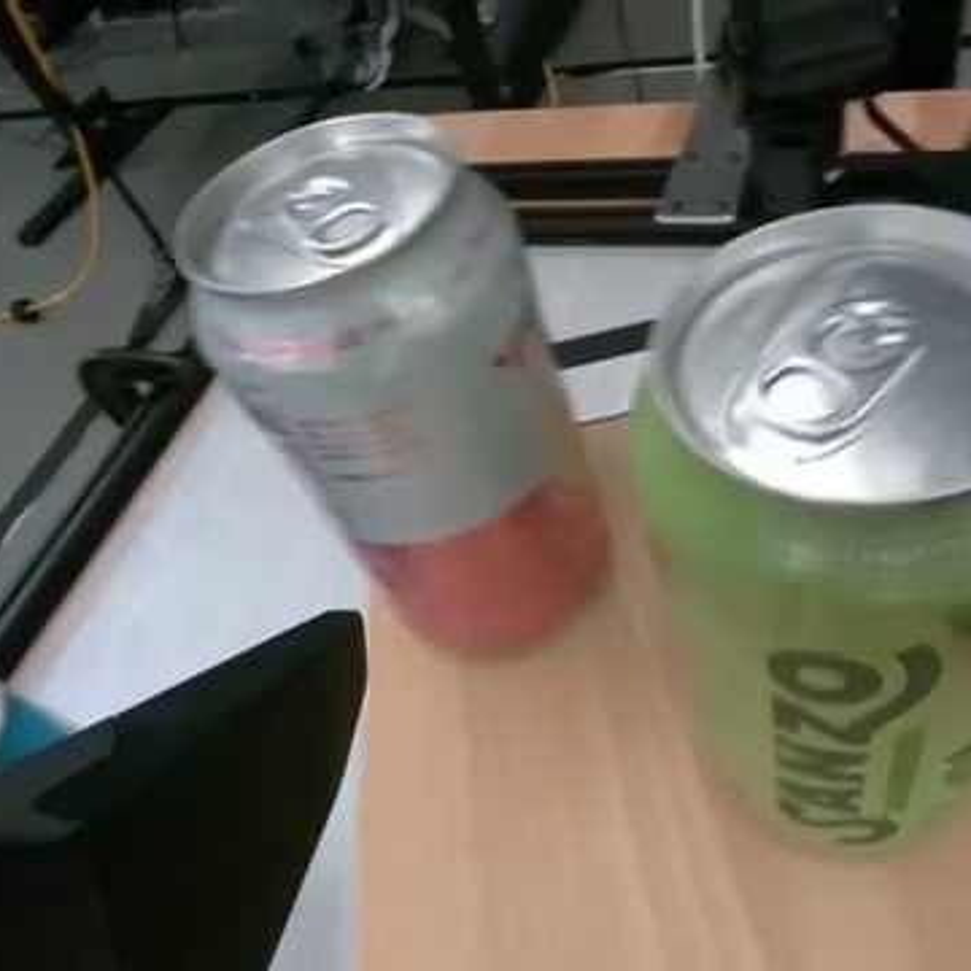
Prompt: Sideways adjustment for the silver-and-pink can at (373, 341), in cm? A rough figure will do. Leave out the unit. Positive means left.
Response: 5

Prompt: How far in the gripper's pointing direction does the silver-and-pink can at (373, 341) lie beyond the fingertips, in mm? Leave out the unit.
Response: 53

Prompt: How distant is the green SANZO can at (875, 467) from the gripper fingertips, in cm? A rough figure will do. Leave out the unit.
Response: 3

